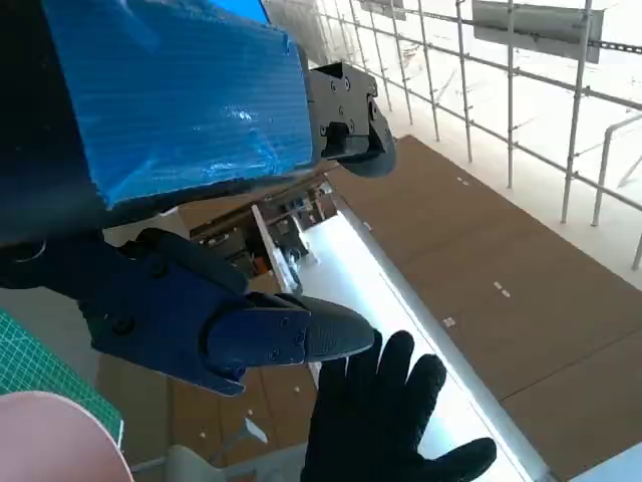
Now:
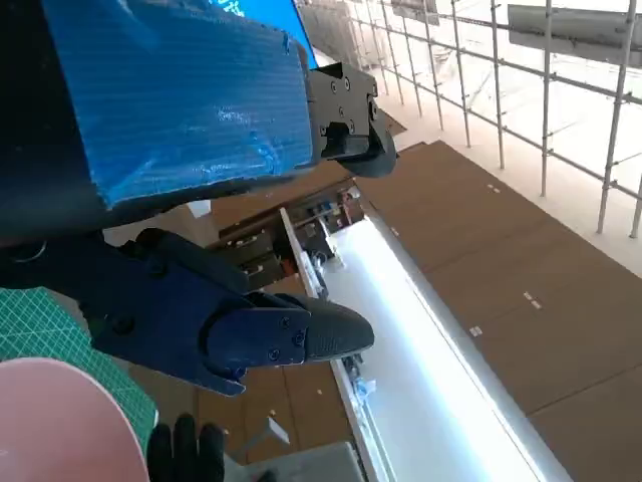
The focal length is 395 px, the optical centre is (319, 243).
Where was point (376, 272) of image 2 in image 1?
[350, 267]
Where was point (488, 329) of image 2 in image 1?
[460, 320]
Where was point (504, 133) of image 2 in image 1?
[471, 126]
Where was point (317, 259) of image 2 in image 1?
[291, 256]
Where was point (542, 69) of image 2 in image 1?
[506, 64]
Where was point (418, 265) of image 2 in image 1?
[392, 259]
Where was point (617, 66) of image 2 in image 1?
[575, 61]
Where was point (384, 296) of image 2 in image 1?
[359, 291]
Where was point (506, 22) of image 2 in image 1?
[470, 18]
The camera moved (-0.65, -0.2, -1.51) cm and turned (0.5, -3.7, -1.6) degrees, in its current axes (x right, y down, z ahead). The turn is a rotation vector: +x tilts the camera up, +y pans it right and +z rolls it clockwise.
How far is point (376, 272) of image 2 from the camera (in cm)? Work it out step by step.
Match in image 1: (350, 267)
Lens distortion: small
Without the rotation = (350, 267) rotated by (-0.5, 3.7, 1.6) degrees = (375, 272)
Shift in x = 375 - 376 = -1 px, too small to triangulate
Estimated depth ~ 298.9 cm
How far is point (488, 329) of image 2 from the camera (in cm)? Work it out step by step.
Match in image 1: (460, 320)
Lens distortion: small
Without the rotation = (460, 320) rotated by (-0.5, 3.7, 1.6) degrees = (487, 330)
Shift in x = 487 - 488 = -1 px, too small to triangulate
Estimated depth ~ 196.1 cm
